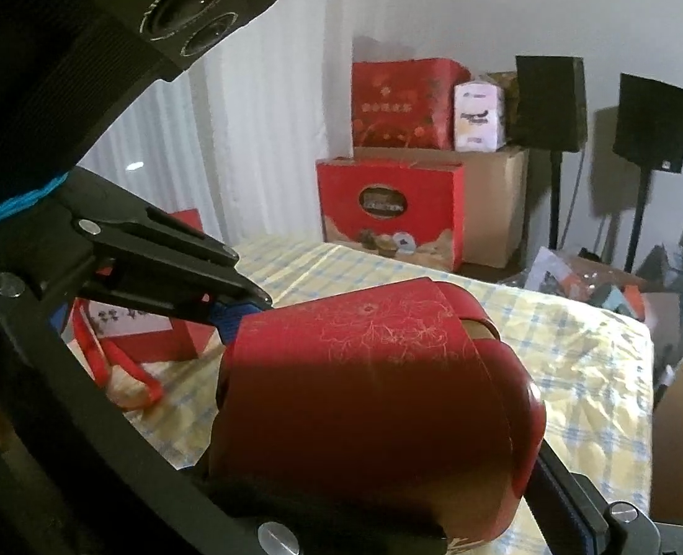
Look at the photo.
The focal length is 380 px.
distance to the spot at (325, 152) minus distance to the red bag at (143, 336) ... 56.5 cm
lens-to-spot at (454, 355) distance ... 7.2 cm
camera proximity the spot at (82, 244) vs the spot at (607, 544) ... The spot at (607, 544)
